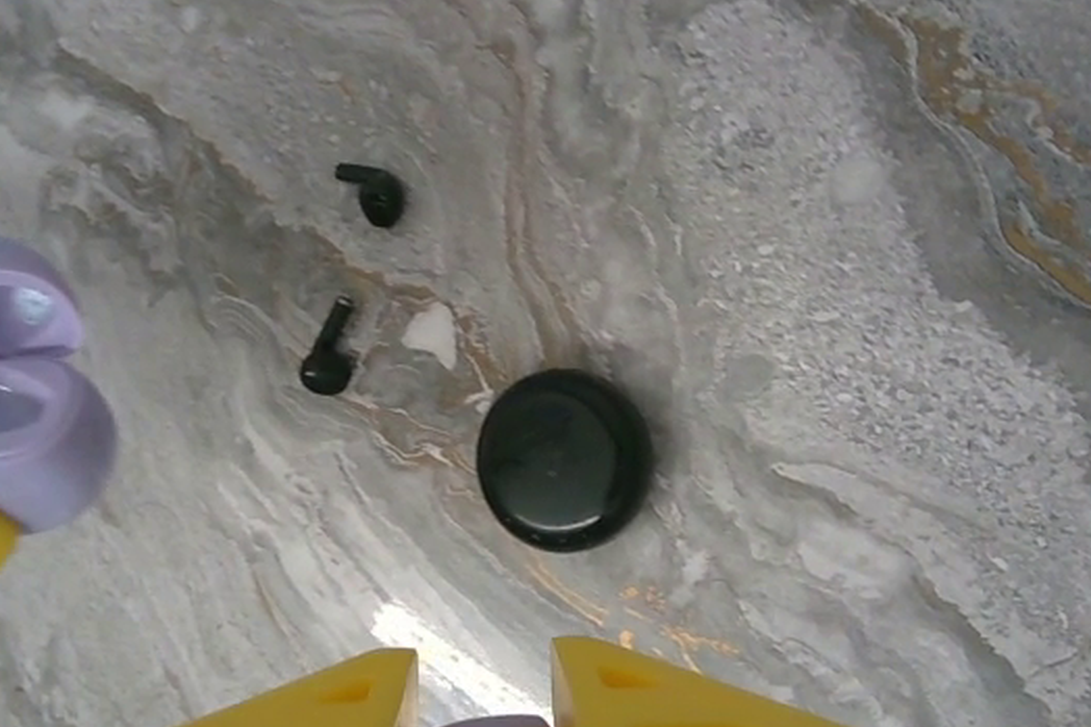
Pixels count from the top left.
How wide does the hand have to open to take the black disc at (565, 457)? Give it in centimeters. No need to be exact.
Something like 5 cm.
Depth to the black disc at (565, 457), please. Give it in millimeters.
I'd estimate 212 mm.
